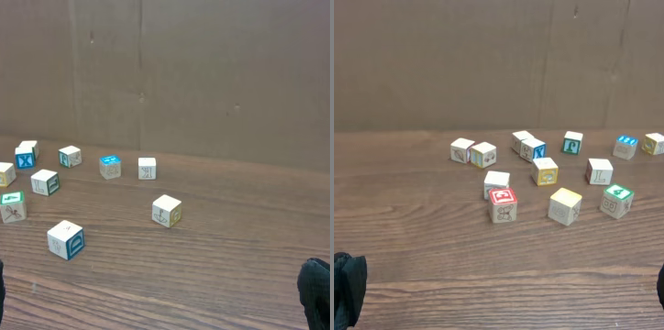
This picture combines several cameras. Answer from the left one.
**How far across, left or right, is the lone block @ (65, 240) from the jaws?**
106 millimeters left

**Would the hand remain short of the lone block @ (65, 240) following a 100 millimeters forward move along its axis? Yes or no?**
yes

